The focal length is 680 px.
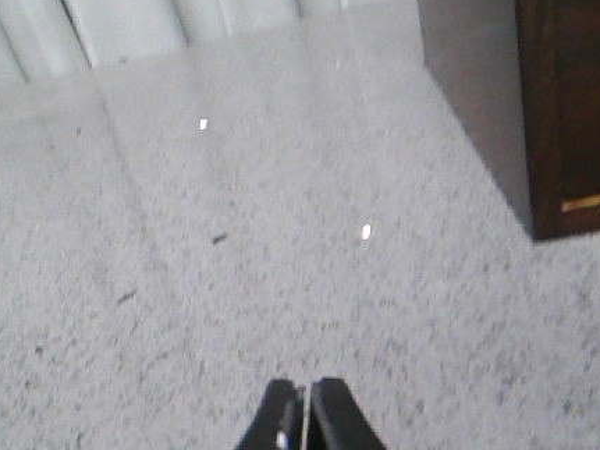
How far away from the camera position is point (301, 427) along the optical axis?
95mm

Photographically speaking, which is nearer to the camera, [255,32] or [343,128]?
[343,128]

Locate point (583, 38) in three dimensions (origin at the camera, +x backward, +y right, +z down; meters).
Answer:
(-0.229, 0.094, -0.062)

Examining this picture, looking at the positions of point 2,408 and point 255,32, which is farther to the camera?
point 255,32

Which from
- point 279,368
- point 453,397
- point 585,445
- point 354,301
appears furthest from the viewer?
point 354,301

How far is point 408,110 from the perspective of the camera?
427 mm

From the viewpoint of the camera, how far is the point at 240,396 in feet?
0.76

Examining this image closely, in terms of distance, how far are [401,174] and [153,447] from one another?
18.9 cm

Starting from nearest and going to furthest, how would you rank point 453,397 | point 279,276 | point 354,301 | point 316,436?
point 316,436 < point 453,397 < point 354,301 < point 279,276

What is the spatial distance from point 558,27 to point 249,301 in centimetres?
15.3

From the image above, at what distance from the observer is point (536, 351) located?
21.7 cm

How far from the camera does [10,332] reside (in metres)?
0.31

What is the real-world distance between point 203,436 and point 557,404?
0.11 metres

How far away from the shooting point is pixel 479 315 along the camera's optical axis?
0.24 meters

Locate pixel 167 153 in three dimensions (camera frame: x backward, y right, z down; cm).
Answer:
(-46.3, -8.9, -4.8)

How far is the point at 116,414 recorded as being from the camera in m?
0.24

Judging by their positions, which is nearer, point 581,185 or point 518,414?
point 518,414

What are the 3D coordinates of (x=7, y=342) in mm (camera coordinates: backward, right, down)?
(-300, -127, 51)

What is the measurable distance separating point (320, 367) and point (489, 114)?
139 mm

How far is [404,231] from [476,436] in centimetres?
12.0

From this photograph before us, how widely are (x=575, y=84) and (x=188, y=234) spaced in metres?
0.20

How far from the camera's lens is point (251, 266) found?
1.003 ft

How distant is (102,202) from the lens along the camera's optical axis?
1.359 feet
